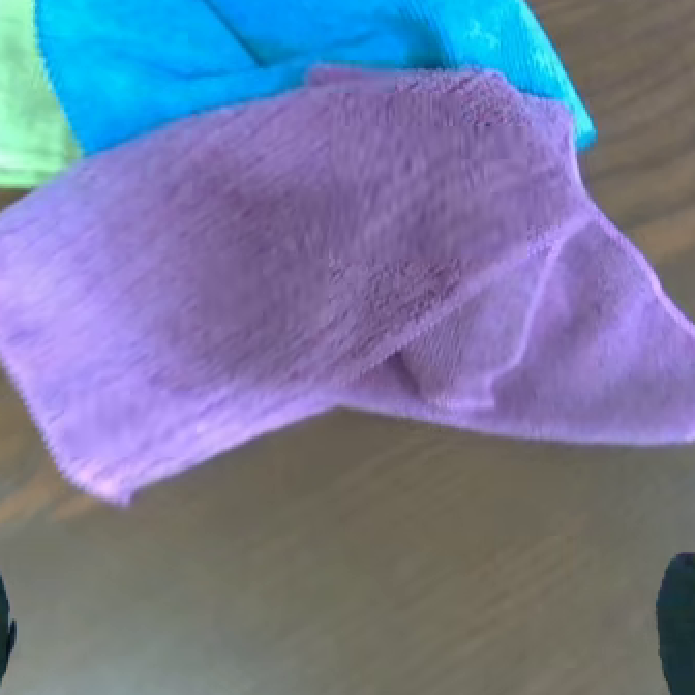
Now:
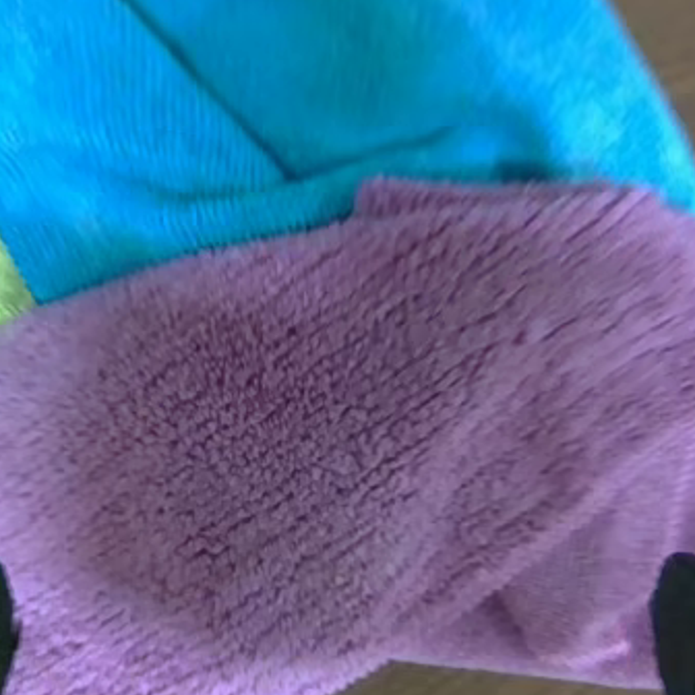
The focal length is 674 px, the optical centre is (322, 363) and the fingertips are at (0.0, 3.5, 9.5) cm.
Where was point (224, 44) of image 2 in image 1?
out of view
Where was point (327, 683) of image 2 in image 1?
[283, 406]
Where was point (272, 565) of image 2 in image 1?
[245, 315]
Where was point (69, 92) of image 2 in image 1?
[113, 0]
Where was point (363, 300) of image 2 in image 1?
[303, 139]
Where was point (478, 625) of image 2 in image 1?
[388, 380]
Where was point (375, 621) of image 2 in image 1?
[313, 359]
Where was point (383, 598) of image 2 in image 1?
[318, 343]
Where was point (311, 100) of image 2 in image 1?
[275, 10]
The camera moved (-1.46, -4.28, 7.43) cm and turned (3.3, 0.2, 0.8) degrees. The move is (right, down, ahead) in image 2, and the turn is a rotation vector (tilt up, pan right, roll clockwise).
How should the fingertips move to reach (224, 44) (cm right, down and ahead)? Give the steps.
Same point in image 1: out of view, so can't triangulate
Depth ≈ 13.9 cm
Right of the camera = (x - centre x) * depth / focal length = (224 - 322) * 13.9 / 674 = -2.0 cm
Down from the camera = (y - centre y) * depth / focal length = (44 - 363) * 13.9 / 674 = -6.6 cm
Offset = (right, down, depth) - fingertips = (-2.0, -6.6, 13.9) - (0.0, 3.5, 9.5) = (-2.0, -10.1, 4.4) cm
If I closed now, would that point be between the fingertips? no
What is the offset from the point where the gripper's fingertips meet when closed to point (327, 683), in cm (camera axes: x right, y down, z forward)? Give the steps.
Same point in image 1: (283, 406)
Lens distortion: small
Corrected for the turn = (283, 406) rotated by (-3.3, -0.2, -0.8) degrees = (281, 446)
Disparity in y = 446 - 683 = -237 px
Pixels from centre = 446 - 363 = 83 px
Depth = (focal length * move down - pixels from centre * move ahead) / disparity = (674 * (-4.28) - 83 * 7.43) / (-237) = (-2884.72 - 616.69) / (-237) = -3501.41 / (-237) = 14.8 cm
Right of the camera = (x - centre x) * depth / focal length = (327 - 322) * 14.8 / 674 = 0.1 cm
Down from the camera = (y - centre y) * depth / focal length = (683 - 363) * 14.8 / 674 = 7.0 cm
Offset = (right, down, depth) - fingertips = (0.1, 7.0, 14.8) - (0.0, 3.5, 9.5) = (0.1, 3.5, 5.3) cm
If I closed now, would that point be between the fingertips? no
